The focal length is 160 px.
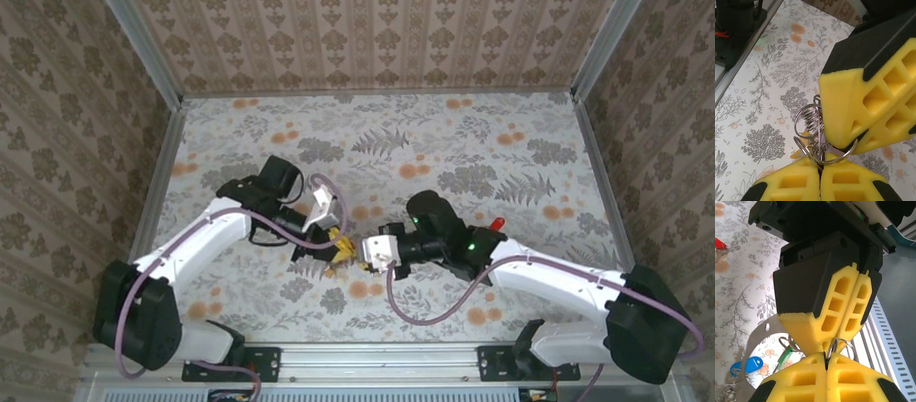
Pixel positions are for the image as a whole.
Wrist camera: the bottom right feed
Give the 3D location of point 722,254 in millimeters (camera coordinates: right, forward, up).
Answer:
(-208, 374, 107)

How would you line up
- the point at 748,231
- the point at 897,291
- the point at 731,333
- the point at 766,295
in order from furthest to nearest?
the point at 897,291 → the point at 748,231 → the point at 766,295 → the point at 731,333

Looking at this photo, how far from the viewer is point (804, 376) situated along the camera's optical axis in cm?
7.3

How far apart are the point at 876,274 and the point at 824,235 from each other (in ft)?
0.144

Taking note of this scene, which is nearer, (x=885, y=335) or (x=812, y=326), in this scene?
(x=812, y=326)

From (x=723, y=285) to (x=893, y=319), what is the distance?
393 millimetres

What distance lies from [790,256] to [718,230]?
15.61 inches

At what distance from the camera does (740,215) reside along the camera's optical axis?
0.485m

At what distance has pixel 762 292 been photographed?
0.340 metres

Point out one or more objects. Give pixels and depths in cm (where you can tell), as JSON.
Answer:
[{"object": "red key", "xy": [716, 242], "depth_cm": 38.4}, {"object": "blue key", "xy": [751, 365], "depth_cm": 24.8}, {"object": "thin silver split ring", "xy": [838, 345]}, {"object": "grey keyring", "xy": [754, 337]}, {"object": "green key", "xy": [785, 359]}]

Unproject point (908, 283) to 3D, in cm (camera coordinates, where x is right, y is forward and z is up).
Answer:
(30.9, 52.7, 5.9)

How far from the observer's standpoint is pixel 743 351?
26.1cm

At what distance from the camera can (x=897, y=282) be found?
51.3cm

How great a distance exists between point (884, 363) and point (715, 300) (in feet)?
1.124

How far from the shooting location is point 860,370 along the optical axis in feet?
0.228

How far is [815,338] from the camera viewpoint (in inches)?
3.60

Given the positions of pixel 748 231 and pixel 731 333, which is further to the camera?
pixel 748 231

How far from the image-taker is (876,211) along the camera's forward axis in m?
0.101
